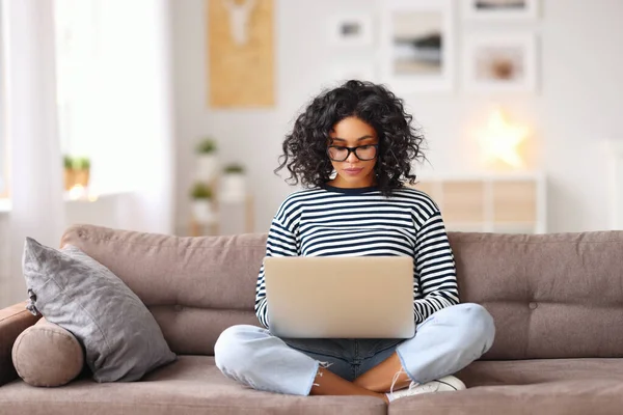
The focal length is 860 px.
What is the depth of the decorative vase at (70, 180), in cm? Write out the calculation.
Endpoints: (68, 168), (69, 190)
True size: about 11.6 cm
Apparent size = sqrt((69 - 68)^2 + (190 - 168)^2) = 22 px
Distance = focal length * true size / apparent size = 860 * 11.6 / 22 = 453.5 cm
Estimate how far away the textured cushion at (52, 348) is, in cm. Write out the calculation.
Endpoints: (11, 353), (84, 353)
True size: about 16.9 cm
Apparent size = 84 - 11 = 73 px
Distance = focal length * true size / apparent size = 860 * 16.9 / 73 = 199.1 cm
